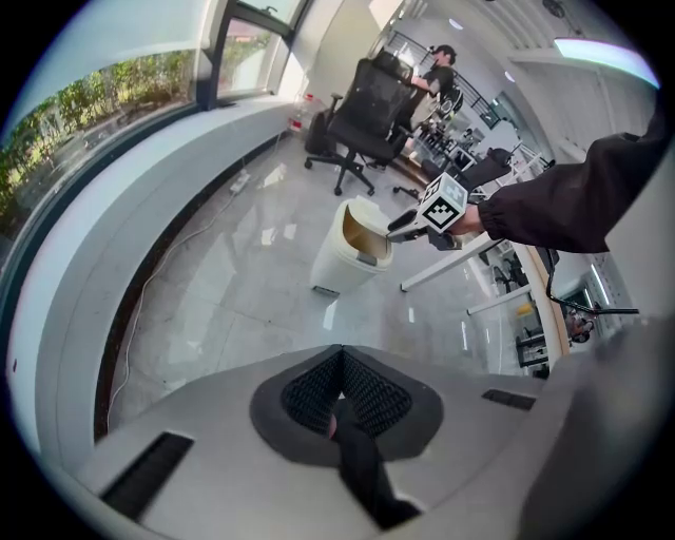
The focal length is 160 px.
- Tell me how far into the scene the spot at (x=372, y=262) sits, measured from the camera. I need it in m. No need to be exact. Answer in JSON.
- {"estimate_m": 0.46}
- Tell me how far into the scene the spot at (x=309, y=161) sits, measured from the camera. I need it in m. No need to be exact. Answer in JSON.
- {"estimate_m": 1.17}
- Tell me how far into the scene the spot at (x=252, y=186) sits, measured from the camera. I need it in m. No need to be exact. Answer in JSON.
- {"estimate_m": 0.89}
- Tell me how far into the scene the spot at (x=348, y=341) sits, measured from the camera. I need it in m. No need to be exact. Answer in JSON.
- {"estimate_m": 0.72}
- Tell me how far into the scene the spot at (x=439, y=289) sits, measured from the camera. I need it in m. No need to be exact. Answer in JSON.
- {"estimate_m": 1.20}
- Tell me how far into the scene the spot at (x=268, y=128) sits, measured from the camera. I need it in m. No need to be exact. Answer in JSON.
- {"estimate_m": 0.95}
